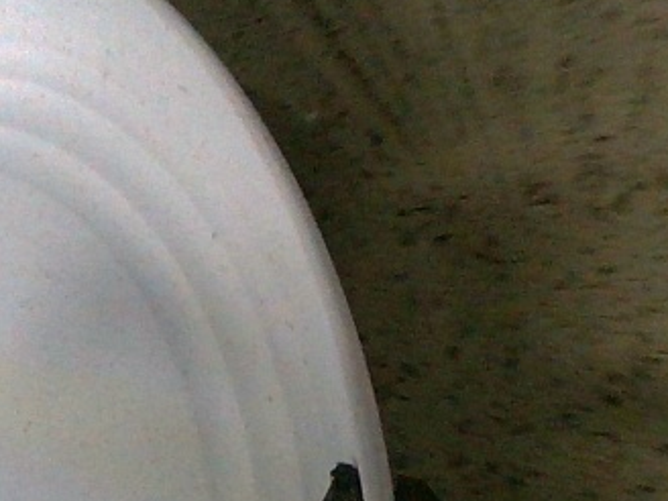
How far away from the viewer does the surface at [422, 84] sit in millimetres? Around 137 mm
Depth to the surface at [512, 487], please. (Unit: millimetres) Around 124 mm
How far are the surface at [622, 402] and the surface at [499, 332] from each other in millimetres? Around 21 mm
